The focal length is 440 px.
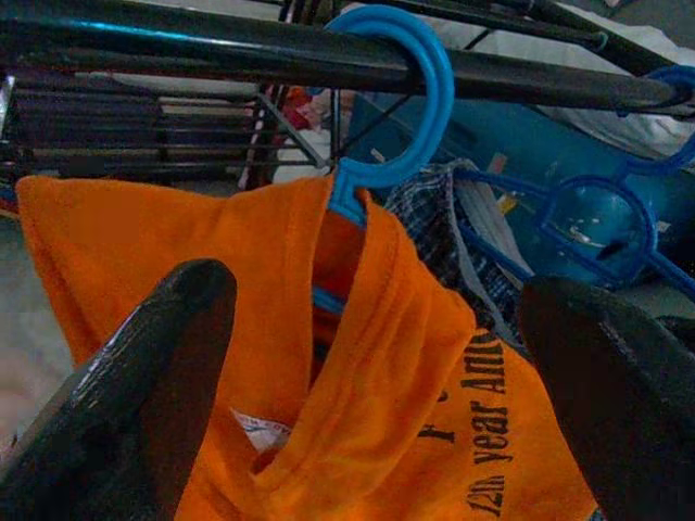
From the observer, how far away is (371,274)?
0.165 metres

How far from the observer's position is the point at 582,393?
7.9 centimetres

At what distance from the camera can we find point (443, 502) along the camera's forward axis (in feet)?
0.688

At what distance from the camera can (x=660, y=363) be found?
2.55 inches

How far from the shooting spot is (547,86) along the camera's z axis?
194mm

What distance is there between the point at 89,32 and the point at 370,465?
0.561 feet

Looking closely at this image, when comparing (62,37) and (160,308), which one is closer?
(160,308)

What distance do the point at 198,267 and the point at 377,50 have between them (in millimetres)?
96

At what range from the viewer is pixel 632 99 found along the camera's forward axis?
0.231 meters

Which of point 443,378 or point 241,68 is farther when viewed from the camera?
point 443,378

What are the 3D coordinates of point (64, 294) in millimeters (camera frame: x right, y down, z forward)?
(-118, 14, 179)

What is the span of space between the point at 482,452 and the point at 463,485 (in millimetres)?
20

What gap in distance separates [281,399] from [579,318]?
132 millimetres

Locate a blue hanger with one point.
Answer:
(439,92)

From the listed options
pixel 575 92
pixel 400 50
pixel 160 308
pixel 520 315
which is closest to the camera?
pixel 160 308

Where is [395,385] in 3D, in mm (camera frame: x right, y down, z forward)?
(17, 50, 177)

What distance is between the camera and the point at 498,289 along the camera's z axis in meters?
0.332

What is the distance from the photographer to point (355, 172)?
0.162 metres
